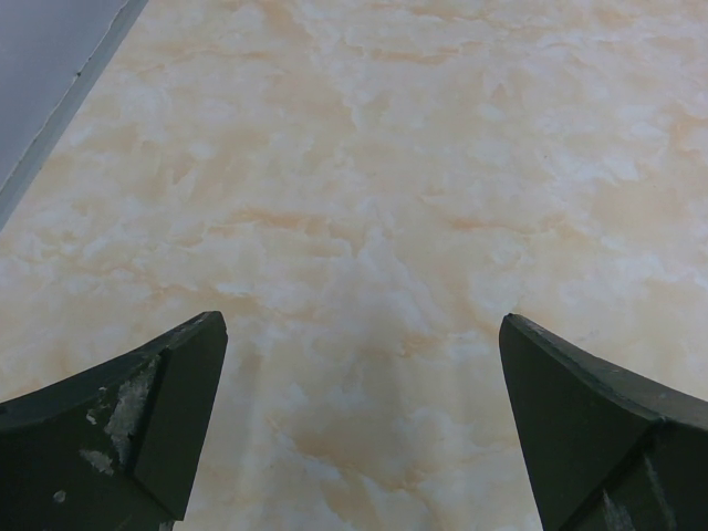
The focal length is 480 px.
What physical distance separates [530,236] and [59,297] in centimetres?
24.2

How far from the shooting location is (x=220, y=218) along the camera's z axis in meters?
0.258

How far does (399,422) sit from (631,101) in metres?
0.245

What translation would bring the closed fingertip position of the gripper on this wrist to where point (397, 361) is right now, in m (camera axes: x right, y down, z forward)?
(0.019, 0.024, 0.070)

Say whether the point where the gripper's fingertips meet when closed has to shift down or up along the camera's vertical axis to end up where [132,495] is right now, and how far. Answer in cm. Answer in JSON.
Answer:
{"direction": "down", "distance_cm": 2.5}

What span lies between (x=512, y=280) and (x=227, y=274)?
14.3 centimetres

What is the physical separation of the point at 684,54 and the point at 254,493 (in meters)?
0.370

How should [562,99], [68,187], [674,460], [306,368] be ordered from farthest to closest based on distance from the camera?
[562,99], [68,187], [306,368], [674,460]

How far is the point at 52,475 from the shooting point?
6.8cm

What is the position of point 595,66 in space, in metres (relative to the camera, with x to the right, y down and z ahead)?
(0.158, -0.130, 0.309)

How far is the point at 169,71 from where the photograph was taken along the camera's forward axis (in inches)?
12.32

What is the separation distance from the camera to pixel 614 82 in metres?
0.302

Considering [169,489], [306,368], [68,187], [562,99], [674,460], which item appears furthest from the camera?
[562,99]

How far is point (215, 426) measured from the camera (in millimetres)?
207

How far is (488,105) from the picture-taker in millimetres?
294

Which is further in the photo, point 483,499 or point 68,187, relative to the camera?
point 68,187

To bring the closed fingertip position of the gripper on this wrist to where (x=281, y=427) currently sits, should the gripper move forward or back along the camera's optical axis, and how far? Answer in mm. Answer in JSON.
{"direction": "forward", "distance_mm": 57}

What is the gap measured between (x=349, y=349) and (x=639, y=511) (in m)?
0.156

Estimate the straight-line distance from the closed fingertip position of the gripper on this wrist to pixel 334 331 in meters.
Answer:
0.079

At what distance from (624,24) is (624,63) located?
0.041 meters

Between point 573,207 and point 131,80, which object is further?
point 131,80

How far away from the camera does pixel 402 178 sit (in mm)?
268

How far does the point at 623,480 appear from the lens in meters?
0.078

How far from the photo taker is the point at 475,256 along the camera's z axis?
24.4cm

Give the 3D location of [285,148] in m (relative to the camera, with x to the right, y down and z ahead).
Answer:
(-0.040, -0.068, 0.280)

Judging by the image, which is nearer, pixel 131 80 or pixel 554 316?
pixel 554 316

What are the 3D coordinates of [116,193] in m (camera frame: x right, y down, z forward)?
(-0.133, -0.041, 0.267)
